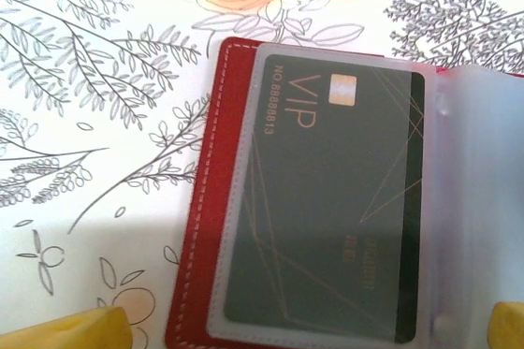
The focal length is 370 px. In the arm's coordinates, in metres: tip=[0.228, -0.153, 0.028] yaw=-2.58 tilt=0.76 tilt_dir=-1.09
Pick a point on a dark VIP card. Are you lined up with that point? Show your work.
Dark VIP card: pixel (327, 243)
Spot straight below the gripper: (307, 319)
Offset right in the image ≈ 0.006 m
Offset up in the image ≈ 0.021 m
Image right, in the arm's axes = (cos(yaw), sin(yaw)) = (cos(-2.58), sin(-2.58)) = (-0.846, -0.533)
Image up, in the arm's axes = (-sin(yaw), cos(yaw)) = (0.533, -0.846)
Move = offset right * image right + offset up * image up = 0.006 * (-0.846, -0.533) + 0.021 * (0.533, -0.846) = (0.006, -0.021) m
Target = tip + move = (0.228, -0.153) + (0.006, -0.021) = (0.234, -0.174) m
Length of the move = sqrt(0.006^2 + (-0.021)^2) = 0.022 m
Lined up (within 0.02 m)? 0.022 >= 0.02, so no
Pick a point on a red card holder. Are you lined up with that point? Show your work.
Red card holder: pixel (188, 339)
Spot straight below the gripper: (307, 319)
Offset right in the image ≈ -0.035 m
Offset up in the image ≈ -0.005 m
Image right, in the arm's axes = (cos(yaw), sin(yaw)) = (cos(-2.58), sin(-2.58)) = (-0.846, -0.533)
Image up, in the arm's axes = (-sin(yaw), cos(yaw)) = (0.533, -0.846)
Move = offset right * image right + offset up * image up = -0.035 * (-0.846, -0.533) + (-0.005) * (0.533, -0.846) = (0.027, 0.023) m
Target = tip + move = (0.228, -0.153) + (0.027, 0.023) = (0.255, -0.130) m
Length of the move = sqrt(0.027^2 + 0.023^2) = 0.035 m
Lined up (within 0.02 m)? 0.035 >= 0.02, so no
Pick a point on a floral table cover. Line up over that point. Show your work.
Floral table cover: pixel (109, 44)
Spot straight below the gripper: (307, 319)
Offset right in the image ≈ -0.072 m
Offset up in the image ≈ 0.096 m
Image right, in the arm's axes = (cos(yaw), sin(yaw)) = (cos(-2.58), sin(-2.58)) = (-0.846, -0.533)
Image up, in the arm's axes = (-sin(yaw), cos(yaw)) = (0.533, -0.846)
Move = offset right * image right + offset up * image up = -0.072 * (-0.846, -0.533) + 0.096 * (0.533, -0.846) = (0.112, -0.043) m
Target = tip + move = (0.228, -0.153) + (0.112, -0.043) = (0.340, -0.196) m
Length of the move = sqrt(0.112^2 + (-0.043)^2) = 0.120 m
Lined up before moving (within 0.02 m)? 0.120 >= 0.02, so no
